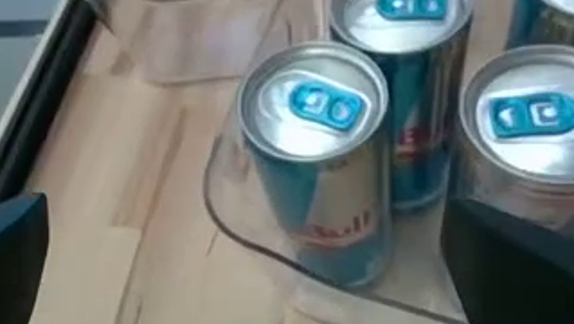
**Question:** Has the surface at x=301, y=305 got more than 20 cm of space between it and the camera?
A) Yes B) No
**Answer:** A

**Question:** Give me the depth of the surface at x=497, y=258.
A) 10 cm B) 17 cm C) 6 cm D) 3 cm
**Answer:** A

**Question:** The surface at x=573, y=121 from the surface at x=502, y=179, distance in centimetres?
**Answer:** 3 cm

